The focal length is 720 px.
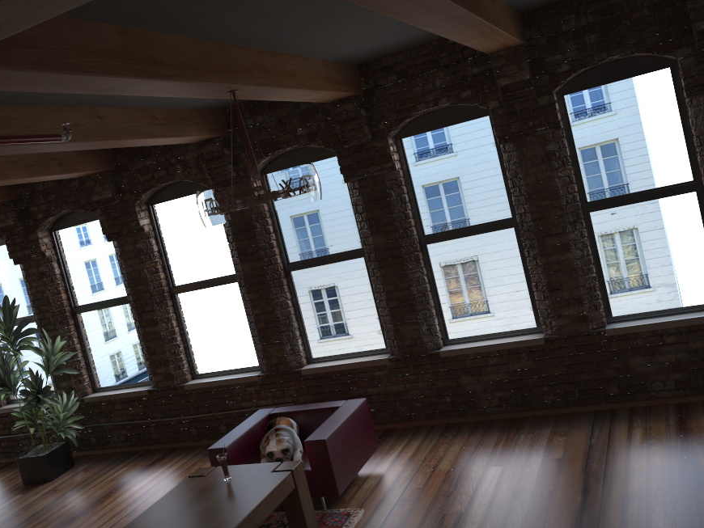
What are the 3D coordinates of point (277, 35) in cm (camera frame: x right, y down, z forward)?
(-47, -145, 451)

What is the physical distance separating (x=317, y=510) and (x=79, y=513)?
2596 mm

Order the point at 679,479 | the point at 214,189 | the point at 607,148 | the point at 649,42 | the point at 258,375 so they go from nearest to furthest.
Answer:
the point at 214,189 → the point at 679,479 → the point at 649,42 → the point at 607,148 → the point at 258,375

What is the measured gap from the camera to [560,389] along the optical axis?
248 inches

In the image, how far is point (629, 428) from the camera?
569 cm

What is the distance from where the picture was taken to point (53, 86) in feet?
10.7

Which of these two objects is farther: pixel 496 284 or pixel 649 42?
pixel 496 284

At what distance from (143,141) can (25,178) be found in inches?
53.8

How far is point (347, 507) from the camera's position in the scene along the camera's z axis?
550 centimetres

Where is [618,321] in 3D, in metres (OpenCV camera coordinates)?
(2.26, 0.49, 6.15)

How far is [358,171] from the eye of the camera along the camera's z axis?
660 centimetres

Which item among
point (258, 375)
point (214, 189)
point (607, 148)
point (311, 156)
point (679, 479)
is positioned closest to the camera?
point (214, 189)

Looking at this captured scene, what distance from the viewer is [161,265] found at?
7.83 meters

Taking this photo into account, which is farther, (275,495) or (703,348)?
(703,348)

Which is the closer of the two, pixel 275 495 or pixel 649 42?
pixel 275 495

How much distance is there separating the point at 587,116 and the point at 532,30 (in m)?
0.85

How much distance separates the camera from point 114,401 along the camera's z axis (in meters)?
8.26

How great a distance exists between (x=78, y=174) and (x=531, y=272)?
4.53 meters

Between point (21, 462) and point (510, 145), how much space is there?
620cm

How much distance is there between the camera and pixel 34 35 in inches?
117

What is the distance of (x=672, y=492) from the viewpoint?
4.61 metres

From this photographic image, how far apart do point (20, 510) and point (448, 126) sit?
5622mm

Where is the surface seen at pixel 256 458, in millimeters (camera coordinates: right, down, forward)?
(-799, 1614, 6017)
